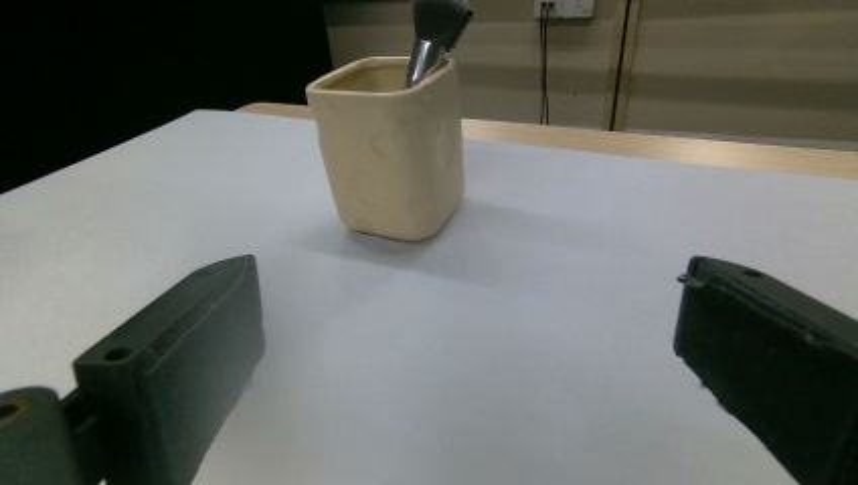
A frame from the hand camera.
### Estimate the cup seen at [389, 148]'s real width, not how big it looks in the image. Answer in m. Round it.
0.09 meters

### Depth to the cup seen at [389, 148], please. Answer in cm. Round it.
26 centimeters

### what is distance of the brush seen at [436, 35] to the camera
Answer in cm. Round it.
27 centimeters

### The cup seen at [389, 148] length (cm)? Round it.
13 centimeters

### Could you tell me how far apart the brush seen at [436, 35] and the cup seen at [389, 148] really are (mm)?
79 millimeters

